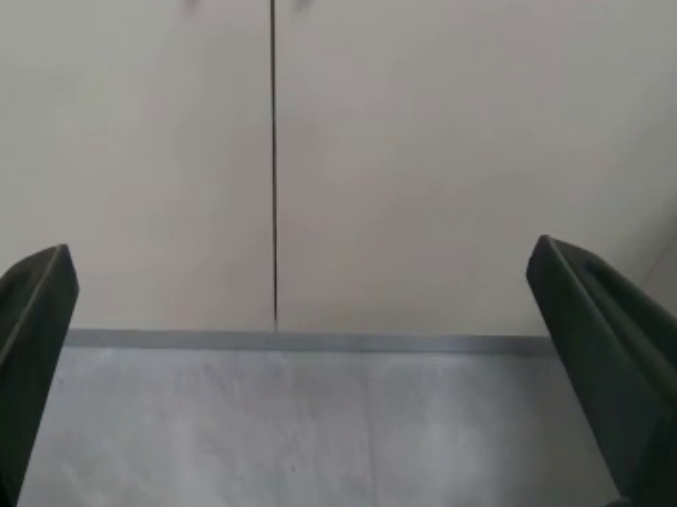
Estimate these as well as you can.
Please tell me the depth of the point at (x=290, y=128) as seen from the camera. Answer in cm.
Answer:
57.0 cm
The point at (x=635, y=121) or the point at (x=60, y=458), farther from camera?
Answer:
The point at (x=60, y=458)
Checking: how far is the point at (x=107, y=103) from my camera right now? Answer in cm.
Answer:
53.7 cm
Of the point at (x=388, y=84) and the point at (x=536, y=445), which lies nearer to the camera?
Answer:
The point at (x=388, y=84)
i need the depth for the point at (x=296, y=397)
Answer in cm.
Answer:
87.6 cm
